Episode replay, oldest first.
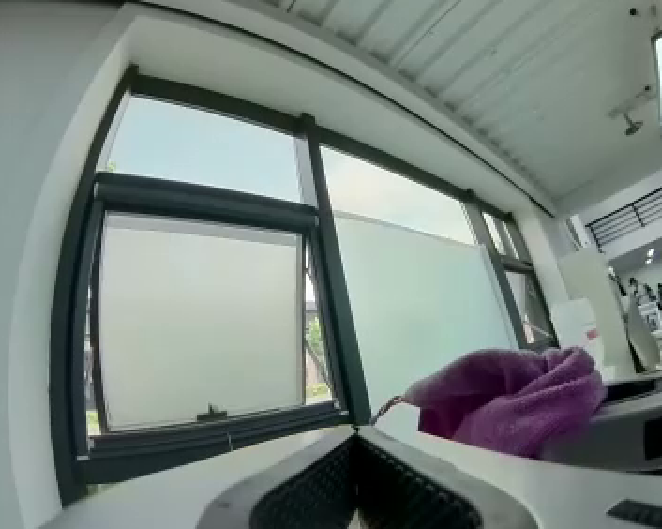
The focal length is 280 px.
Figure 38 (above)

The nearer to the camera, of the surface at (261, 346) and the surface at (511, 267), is the surface at (261, 346).
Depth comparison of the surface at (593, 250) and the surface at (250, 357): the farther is the surface at (593, 250).
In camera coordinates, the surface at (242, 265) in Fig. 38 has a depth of 1.11 metres.
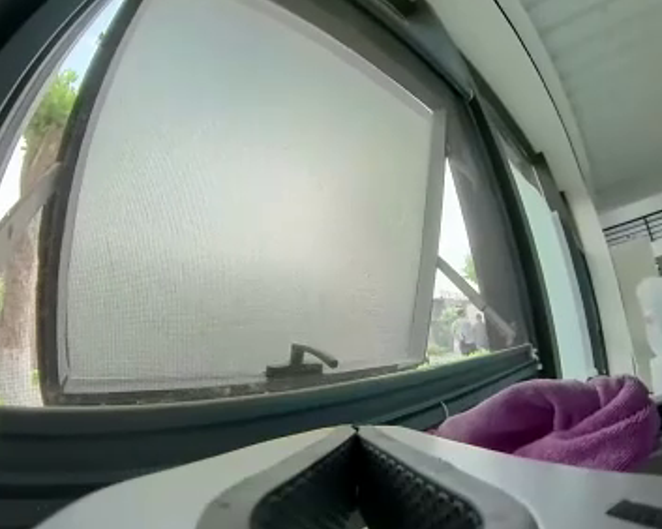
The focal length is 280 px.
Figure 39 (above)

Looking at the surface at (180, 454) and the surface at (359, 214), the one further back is the surface at (359, 214).
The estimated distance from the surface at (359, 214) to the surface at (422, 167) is 0.29 metres.
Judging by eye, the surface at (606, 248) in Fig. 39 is 2.05 metres from the camera.
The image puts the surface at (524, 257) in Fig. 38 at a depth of 2.63 metres.
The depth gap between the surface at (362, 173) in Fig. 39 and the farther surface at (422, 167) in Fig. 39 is 0.13 metres.
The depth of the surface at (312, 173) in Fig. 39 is 0.54 metres.
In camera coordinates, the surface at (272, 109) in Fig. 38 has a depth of 1.42 metres.
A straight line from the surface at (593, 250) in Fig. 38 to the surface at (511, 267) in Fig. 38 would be 0.90 metres long.
